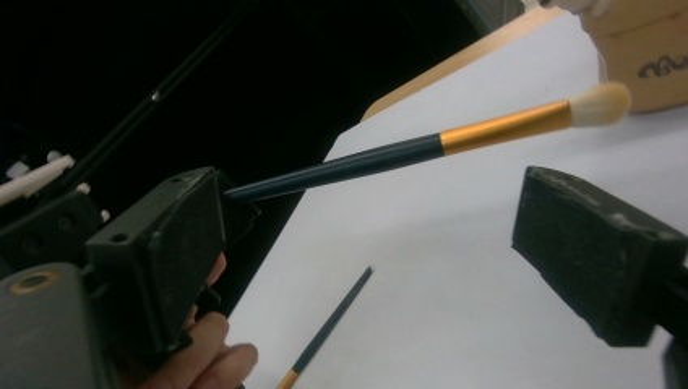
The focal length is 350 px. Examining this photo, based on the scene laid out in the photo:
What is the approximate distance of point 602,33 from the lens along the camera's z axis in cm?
18.4

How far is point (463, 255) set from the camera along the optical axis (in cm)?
24.5

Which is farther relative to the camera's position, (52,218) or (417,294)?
(417,294)

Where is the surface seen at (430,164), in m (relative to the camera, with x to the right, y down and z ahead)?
(0.088, -0.031, 0.354)

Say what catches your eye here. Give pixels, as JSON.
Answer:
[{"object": "brush", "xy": [390, 154]}]

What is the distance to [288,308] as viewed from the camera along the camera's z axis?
387 mm

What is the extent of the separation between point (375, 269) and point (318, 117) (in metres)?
1.208

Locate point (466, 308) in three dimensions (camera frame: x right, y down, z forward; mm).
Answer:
(76, 70, 216)

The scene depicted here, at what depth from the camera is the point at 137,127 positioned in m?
1.043

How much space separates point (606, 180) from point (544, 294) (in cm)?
7.6

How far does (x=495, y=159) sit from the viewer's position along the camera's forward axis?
0.934ft

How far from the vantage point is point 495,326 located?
0.194m

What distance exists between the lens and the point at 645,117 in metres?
0.206

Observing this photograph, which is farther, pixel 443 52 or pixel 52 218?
pixel 443 52

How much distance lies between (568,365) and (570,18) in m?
0.321

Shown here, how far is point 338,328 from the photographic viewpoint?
0.299 m

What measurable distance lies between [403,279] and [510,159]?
0.125 meters

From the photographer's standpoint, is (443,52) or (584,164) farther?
(443,52)
